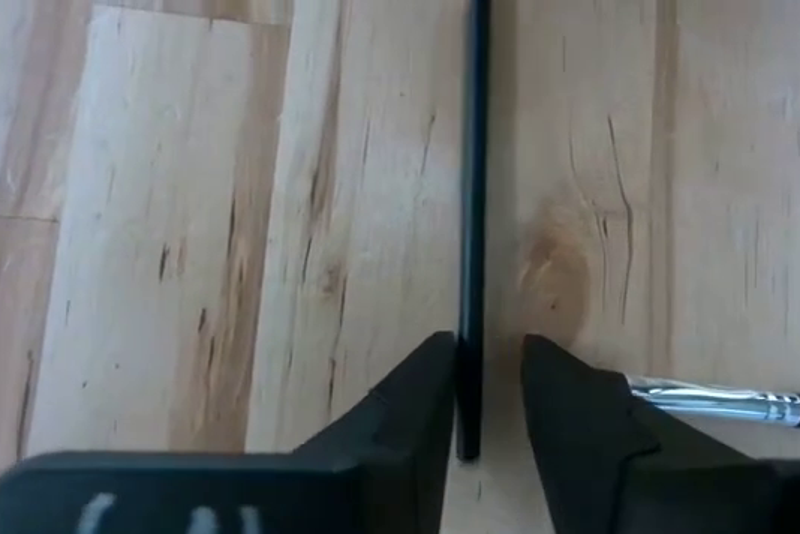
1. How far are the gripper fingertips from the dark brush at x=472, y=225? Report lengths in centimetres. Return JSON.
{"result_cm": 3.1}
